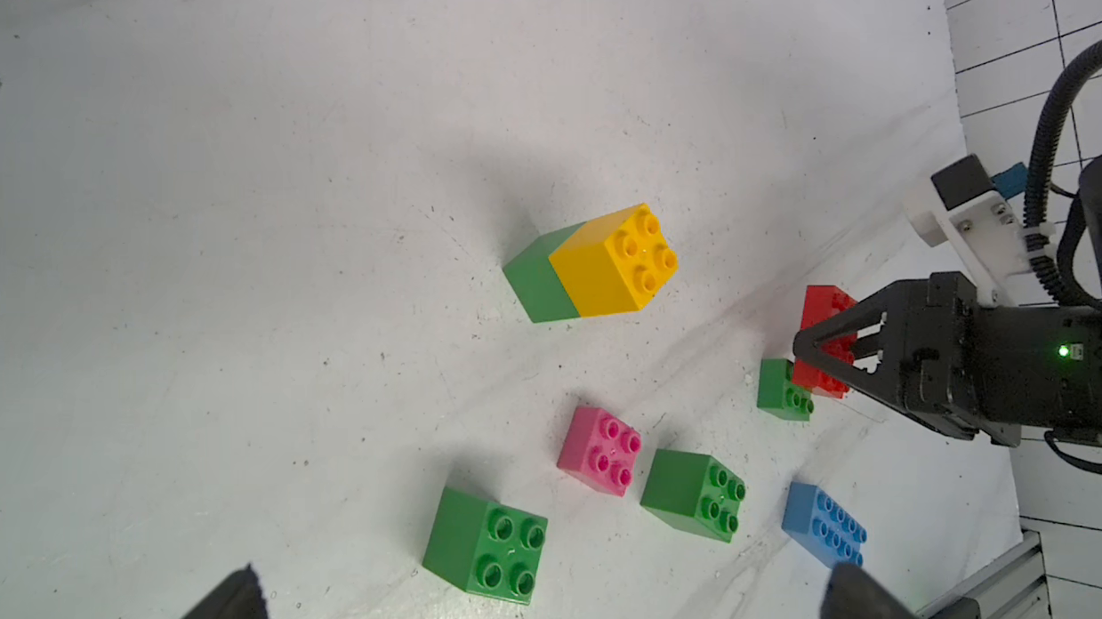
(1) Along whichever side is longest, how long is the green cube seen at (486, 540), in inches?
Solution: 1.8in.
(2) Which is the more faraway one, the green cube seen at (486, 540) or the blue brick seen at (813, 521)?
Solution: The blue brick.
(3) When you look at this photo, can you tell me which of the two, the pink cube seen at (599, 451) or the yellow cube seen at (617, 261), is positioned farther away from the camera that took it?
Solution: The pink cube.
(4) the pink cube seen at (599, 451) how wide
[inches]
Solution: 1.4in.
